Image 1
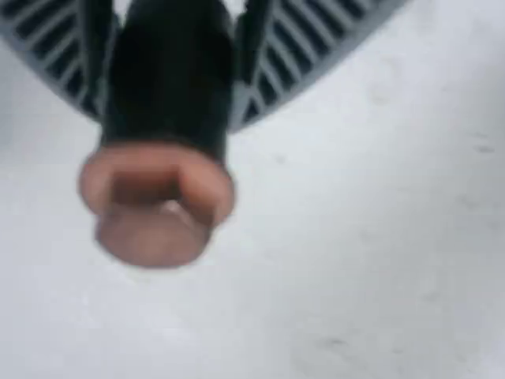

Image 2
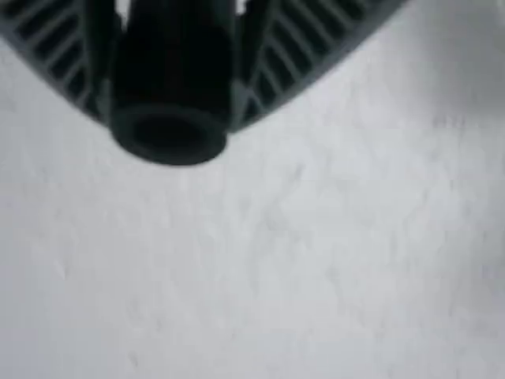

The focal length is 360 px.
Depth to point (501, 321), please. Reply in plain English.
25.7 cm from the camera.
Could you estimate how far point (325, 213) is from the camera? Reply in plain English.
About 28.5 cm.
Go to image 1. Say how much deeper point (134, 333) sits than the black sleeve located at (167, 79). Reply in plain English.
About 10.5 cm further away.
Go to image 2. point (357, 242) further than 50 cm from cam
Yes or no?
no
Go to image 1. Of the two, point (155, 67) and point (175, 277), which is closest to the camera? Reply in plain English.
It's point (155, 67).
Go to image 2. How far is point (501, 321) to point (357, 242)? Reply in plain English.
11.4 cm
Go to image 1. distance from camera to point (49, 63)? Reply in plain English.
It's 10.1 cm away.
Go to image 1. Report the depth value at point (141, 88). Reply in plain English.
It's about 10.1 cm away.
